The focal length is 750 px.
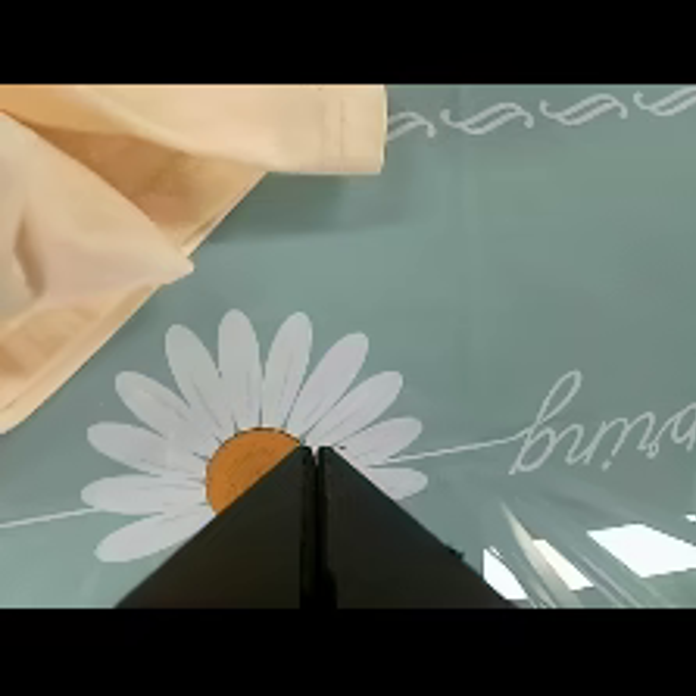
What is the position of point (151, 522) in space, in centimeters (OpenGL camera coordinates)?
(-6.7, -6.0, -25.4)

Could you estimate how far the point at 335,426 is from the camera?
26.1 centimetres

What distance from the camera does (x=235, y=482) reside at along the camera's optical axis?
25.7 centimetres

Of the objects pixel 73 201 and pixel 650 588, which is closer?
pixel 73 201

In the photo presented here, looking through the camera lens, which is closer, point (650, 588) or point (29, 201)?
point (29, 201)

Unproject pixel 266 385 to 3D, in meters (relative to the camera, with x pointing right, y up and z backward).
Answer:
(-0.027, -0.013, -0.252)

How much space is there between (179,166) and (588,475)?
0.614 ft

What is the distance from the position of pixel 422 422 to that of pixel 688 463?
0.112 m

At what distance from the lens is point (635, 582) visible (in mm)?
305

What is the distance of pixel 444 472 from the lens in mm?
275

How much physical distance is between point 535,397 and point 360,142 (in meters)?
0.113

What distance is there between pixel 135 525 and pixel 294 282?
3.90 inches

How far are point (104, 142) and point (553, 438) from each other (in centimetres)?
18.7

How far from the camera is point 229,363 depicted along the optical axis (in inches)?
9.76

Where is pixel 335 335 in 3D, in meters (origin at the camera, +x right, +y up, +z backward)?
(-0.004, 0.004, -0.254)

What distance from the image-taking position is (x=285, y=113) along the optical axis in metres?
0.225

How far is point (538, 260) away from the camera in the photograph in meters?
0.264

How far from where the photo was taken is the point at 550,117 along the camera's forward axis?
0.253m

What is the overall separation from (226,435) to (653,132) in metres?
0.180

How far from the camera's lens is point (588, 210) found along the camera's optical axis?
26.4cm
